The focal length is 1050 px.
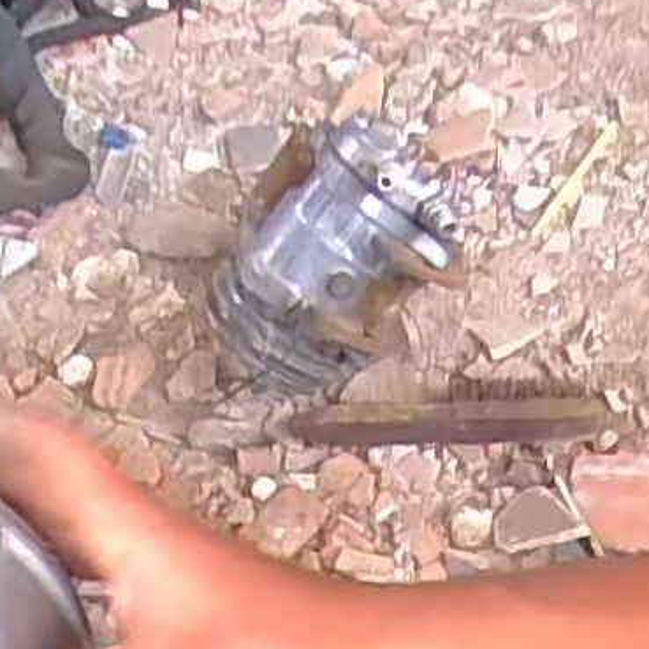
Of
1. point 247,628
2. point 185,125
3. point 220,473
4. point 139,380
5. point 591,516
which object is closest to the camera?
point 247,628

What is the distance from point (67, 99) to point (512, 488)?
839 mm

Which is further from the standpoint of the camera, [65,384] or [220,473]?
[65,384]

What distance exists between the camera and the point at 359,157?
0.787 metres

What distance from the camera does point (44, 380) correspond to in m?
0.922

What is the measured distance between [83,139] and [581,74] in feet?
1.891

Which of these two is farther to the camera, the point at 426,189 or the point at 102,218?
the point at 102,218

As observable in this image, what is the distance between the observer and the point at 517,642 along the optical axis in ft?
1.072

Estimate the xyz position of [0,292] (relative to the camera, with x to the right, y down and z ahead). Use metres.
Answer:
(-0.309, -0.030, 1.015)

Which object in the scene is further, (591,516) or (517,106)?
(517,106)

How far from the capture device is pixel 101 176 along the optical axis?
3.824 ft

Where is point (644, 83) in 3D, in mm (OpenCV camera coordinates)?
(363, -272, 1215)

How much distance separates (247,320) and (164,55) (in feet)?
2.232

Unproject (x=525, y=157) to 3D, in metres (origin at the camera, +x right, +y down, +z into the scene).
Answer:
(0.204, -0.169, 1.084)

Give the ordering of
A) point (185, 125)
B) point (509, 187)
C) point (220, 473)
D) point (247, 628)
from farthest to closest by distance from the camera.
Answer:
point (185, 125), point (509, 187), point (220, 473), point (247, 628)

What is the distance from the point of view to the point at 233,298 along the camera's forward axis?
820 mm

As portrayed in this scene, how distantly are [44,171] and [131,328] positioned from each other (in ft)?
0.865

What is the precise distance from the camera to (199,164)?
114.9cm

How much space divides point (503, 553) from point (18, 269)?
0.561 metres

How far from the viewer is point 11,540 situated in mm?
324

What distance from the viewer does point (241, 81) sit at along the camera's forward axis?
1319 mm

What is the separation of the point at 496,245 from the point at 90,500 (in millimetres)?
743

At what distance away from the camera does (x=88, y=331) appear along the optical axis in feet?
3.183
